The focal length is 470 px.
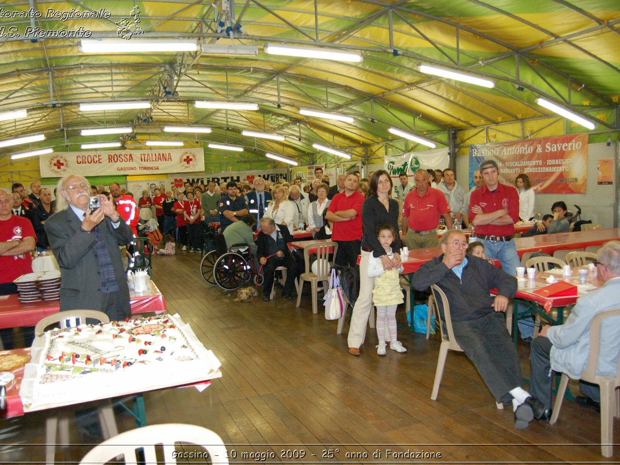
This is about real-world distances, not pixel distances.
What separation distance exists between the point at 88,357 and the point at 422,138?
1299cm

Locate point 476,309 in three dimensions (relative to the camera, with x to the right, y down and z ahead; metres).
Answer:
(1.22, 0.56, 3.49)

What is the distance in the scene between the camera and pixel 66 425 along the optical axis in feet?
11.1

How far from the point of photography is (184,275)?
9397mm

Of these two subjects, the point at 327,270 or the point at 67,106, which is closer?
the point at 327,270

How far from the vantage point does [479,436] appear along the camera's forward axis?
298 cm

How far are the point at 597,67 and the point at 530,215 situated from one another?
2815 millimetres

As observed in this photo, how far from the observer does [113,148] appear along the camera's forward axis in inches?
897

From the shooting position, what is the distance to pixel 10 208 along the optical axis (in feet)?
14.5

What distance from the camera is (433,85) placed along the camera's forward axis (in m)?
11.3

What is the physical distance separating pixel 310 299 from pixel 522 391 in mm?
4090

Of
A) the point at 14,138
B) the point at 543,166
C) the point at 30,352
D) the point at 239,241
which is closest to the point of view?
the point at 30,352

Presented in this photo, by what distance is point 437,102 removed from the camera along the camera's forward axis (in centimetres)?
1229

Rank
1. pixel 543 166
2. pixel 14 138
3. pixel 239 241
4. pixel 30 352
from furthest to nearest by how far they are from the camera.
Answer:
1. pixel 14 138
2. pixel 543 166
3. pixel 239 241
4. pixel 30 352

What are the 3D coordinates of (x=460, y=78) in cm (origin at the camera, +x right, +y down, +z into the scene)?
(272, -279, 860)

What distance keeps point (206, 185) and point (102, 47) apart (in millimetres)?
15961

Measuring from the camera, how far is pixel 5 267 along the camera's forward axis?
175 inches

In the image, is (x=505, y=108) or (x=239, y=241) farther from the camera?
(x=505, y=108)

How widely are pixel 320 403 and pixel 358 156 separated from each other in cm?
1606

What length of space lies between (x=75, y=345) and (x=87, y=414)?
1.31 m

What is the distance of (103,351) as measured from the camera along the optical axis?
94.3 inches

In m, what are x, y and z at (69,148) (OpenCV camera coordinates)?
(-11.08, -3.86, 21.81)

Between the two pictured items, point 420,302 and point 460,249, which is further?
point 420,302
